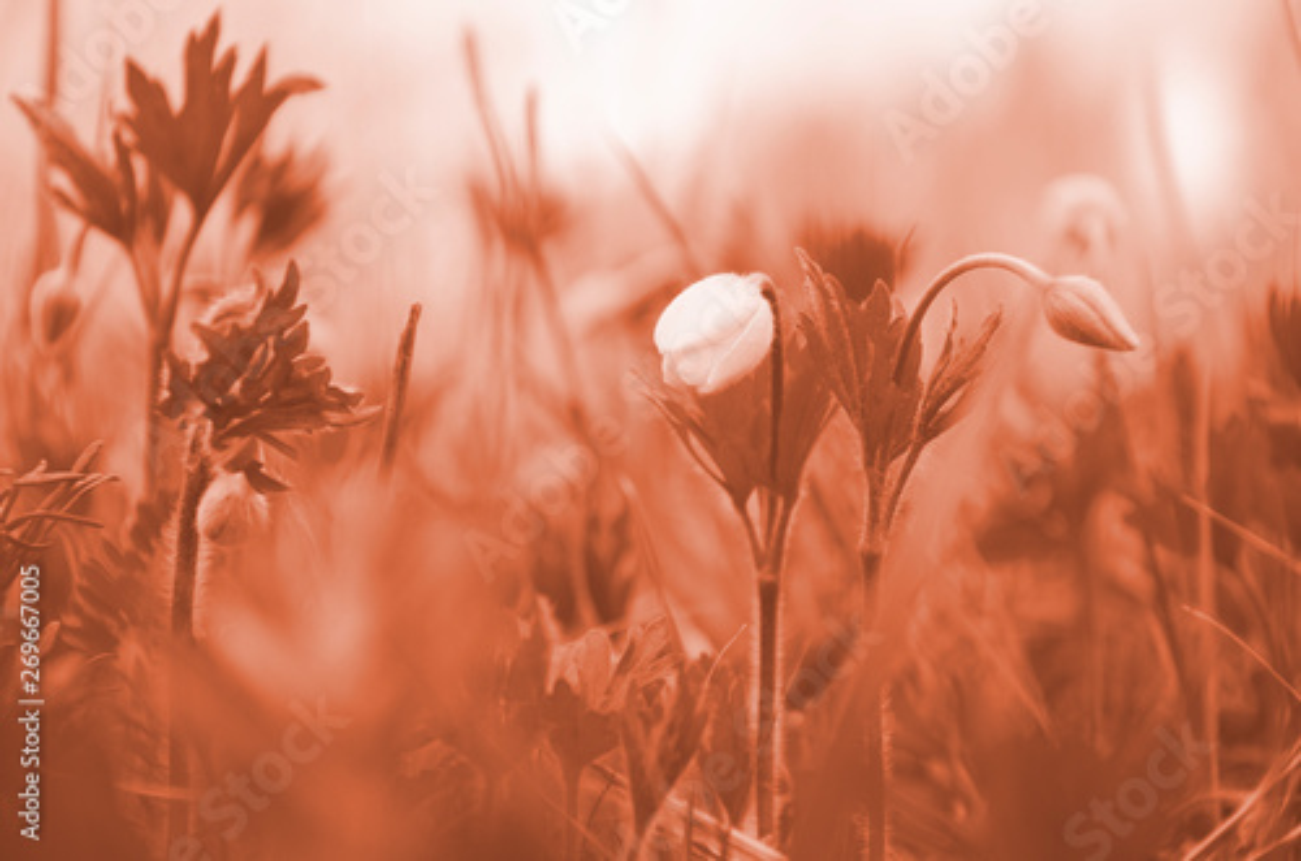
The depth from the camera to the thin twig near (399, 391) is 13 inches.
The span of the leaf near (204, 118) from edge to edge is 1 inch.
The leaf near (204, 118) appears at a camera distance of 14 inches.
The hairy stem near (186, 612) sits 13 inches from the camera.
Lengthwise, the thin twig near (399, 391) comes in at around 1 inch.
